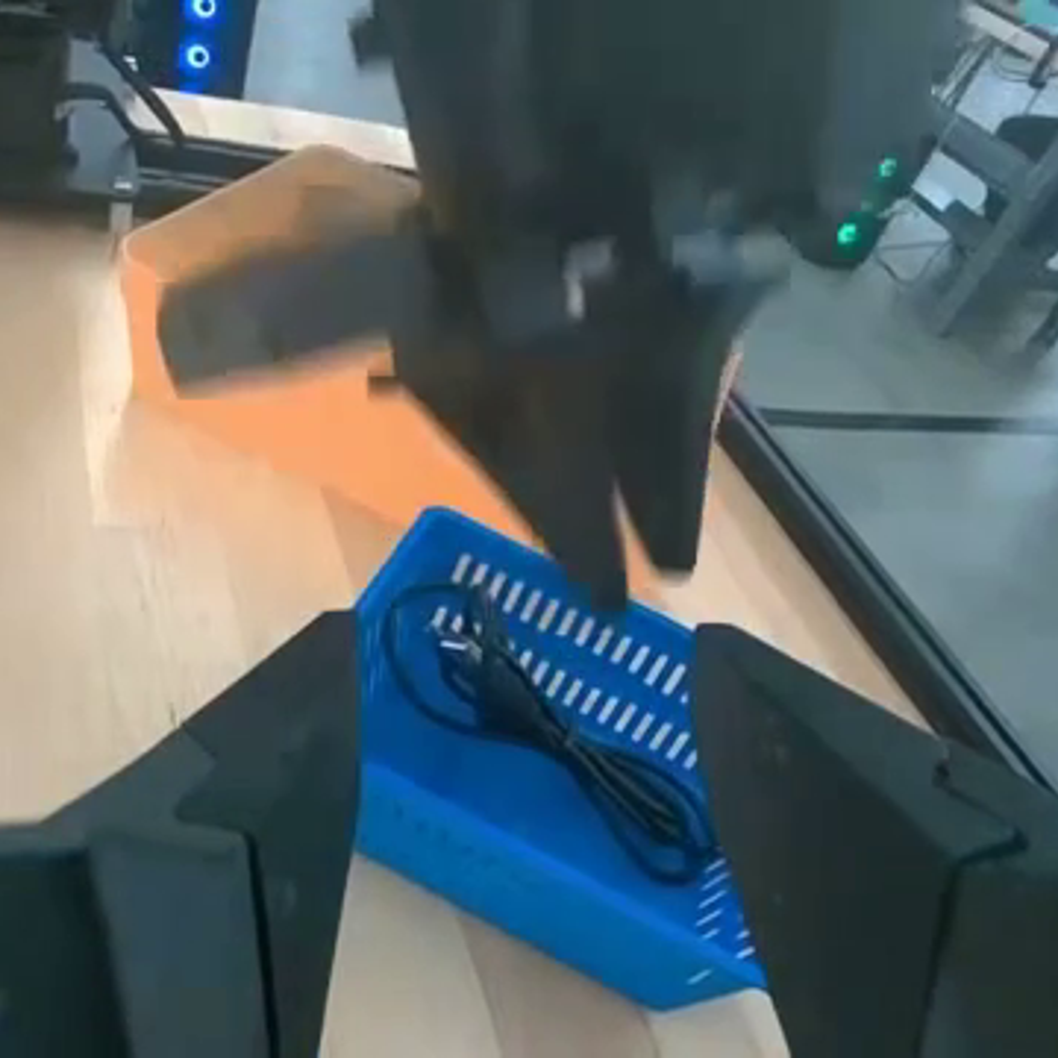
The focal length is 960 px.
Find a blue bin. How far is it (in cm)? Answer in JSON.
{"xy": [521, 856], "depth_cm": 25.0}
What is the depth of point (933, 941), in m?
0.064
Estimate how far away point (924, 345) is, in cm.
296.2
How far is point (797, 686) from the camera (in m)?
0.089
